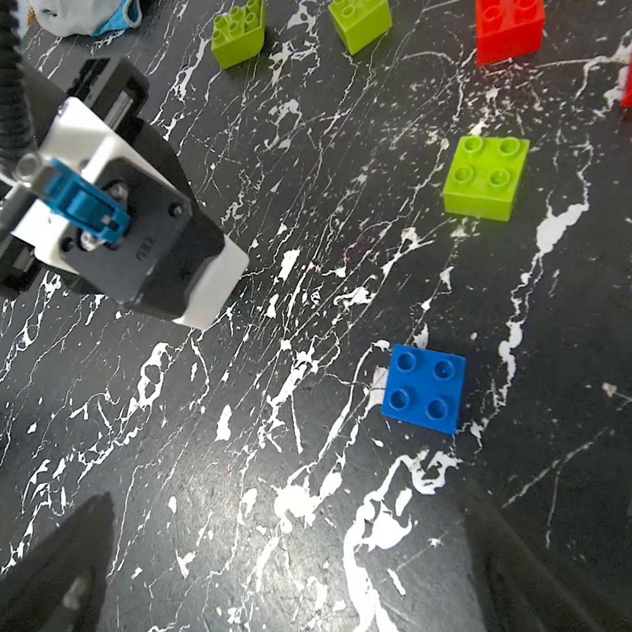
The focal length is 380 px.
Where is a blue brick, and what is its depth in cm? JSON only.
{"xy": [424, 389], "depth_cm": 17.0}
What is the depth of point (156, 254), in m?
0.106
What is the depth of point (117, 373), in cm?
27.9
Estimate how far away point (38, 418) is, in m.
0.301
